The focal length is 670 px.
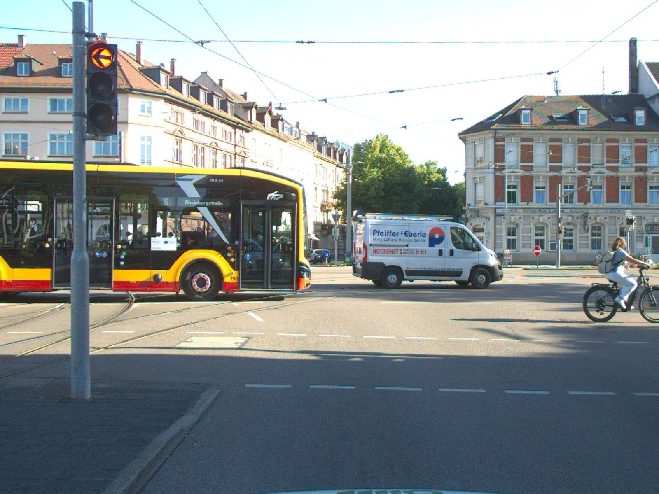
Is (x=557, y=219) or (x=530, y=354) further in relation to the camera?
(x=557, y=219)

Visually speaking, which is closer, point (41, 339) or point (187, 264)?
point (41, 339)

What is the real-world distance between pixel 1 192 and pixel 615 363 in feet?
46.0

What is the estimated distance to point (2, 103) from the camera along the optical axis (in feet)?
191

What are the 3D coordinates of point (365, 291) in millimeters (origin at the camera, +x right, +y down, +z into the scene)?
(1079, 1287, 20162)

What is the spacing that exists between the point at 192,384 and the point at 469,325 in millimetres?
6666

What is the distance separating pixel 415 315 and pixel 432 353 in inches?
193

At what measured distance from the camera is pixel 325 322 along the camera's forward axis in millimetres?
12475

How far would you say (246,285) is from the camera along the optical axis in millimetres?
16777

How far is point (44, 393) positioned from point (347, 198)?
183 feet

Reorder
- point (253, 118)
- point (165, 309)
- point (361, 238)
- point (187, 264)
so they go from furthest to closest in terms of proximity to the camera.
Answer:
point (253, 118) > point (361, 238) > point (187, 264) > point (165, 309)

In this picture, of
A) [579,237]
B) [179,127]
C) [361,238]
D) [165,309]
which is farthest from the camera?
[179,127]

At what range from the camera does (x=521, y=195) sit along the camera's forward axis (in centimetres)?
5728

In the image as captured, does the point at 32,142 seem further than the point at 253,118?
No

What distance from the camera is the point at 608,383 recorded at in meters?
7.40

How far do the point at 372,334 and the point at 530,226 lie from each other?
162 ft

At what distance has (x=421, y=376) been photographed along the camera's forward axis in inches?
302

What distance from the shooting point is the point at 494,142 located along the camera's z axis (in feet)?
188

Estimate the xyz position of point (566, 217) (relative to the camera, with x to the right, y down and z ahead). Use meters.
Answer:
(20.63, -2.44, 57.19)

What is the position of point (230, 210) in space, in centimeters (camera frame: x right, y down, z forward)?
(-268, -96, 1811)

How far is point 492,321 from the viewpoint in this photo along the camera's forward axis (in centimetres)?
1296

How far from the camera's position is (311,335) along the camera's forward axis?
35.0 ft

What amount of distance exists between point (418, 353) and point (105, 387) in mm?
4255
